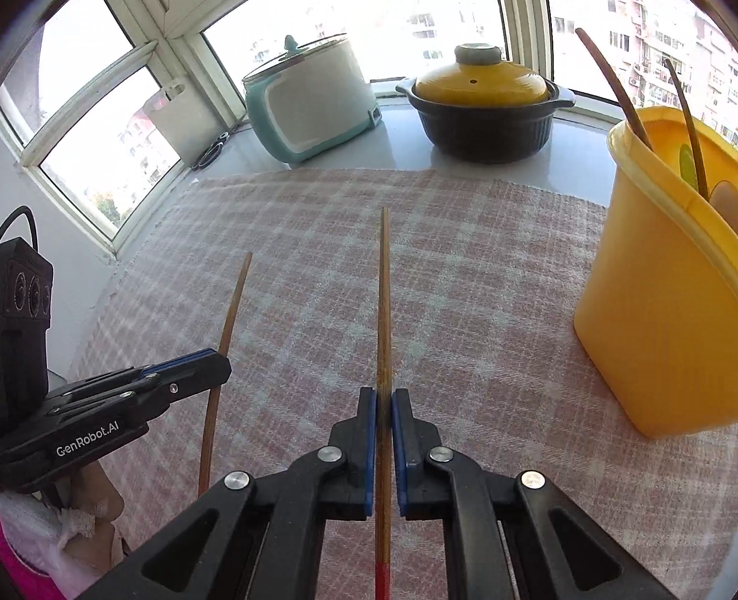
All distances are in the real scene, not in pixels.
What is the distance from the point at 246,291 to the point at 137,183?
0.589m

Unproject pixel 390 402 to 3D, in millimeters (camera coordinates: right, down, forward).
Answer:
(8, 41, 115)

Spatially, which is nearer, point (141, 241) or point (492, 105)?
point (492, 105)

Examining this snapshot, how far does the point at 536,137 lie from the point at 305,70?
0.272 meters

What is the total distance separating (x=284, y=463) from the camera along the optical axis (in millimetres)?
180

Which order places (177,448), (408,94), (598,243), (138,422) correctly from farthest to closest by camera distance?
(408,94), (177,448), (598,243), (138,422)

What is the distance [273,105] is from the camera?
0.960 ft

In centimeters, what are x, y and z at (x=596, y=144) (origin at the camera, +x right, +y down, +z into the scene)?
(28.1, -20.3, 25.5)

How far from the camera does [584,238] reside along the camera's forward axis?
0.196 m

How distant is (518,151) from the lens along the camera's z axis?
0.814ft

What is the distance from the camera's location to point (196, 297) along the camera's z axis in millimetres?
305

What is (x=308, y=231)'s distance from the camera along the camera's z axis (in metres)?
0.294

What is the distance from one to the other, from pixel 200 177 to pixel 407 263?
55.1cm

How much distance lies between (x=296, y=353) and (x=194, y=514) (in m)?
0.176

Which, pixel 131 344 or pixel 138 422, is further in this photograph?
pixel 131 344

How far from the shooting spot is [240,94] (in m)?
0.579

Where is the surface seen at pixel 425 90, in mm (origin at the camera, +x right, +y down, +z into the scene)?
(55, -213, 243)

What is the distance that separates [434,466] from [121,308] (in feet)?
1.751

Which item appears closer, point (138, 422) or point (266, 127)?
point (138, 422)

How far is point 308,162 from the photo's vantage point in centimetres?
38.1

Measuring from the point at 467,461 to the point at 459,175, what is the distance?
27.5cm

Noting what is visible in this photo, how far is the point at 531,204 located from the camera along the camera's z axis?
0.230 meters

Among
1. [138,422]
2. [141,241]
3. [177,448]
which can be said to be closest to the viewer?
[138,422]
